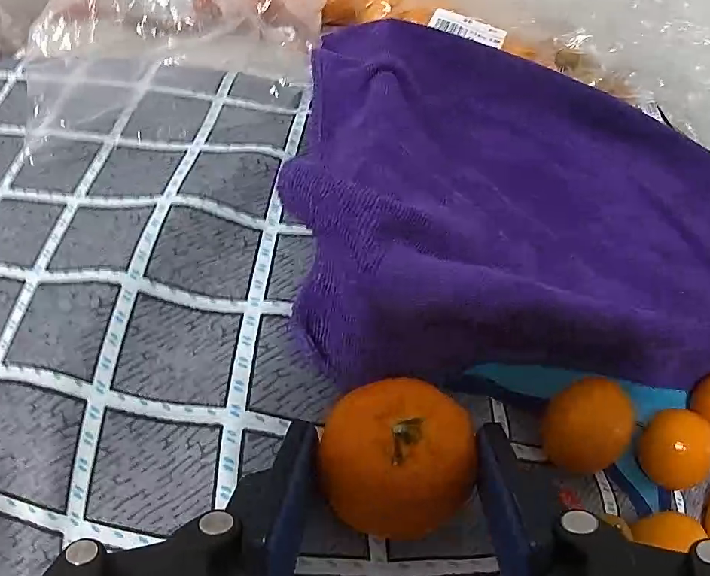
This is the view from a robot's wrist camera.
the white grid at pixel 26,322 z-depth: 125 millimeters.
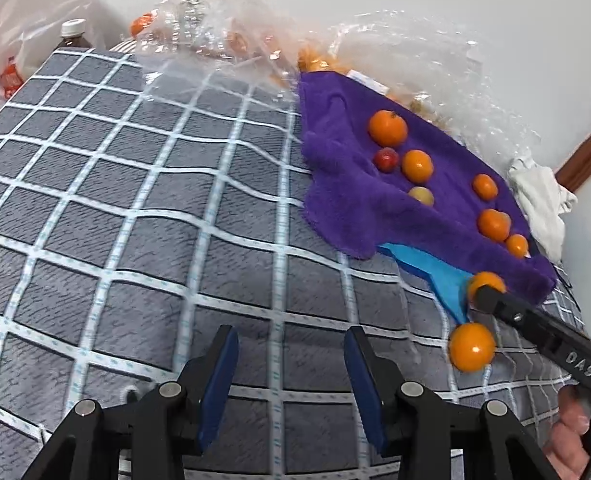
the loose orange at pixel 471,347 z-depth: 158 millimeters.
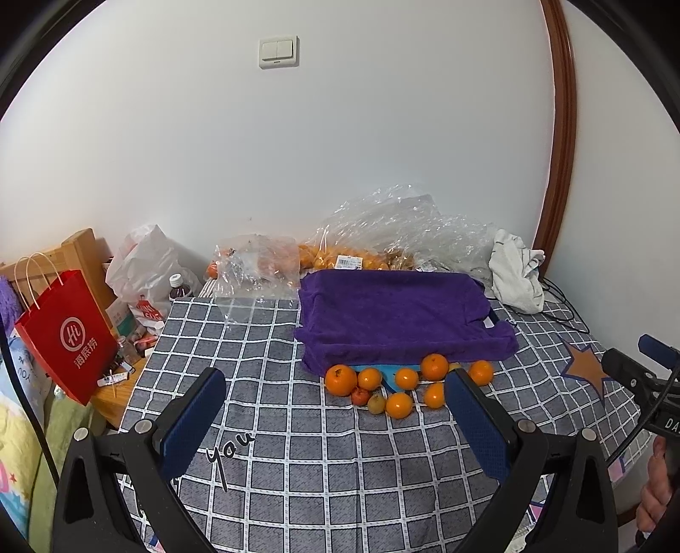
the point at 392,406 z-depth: 294 millimeters.
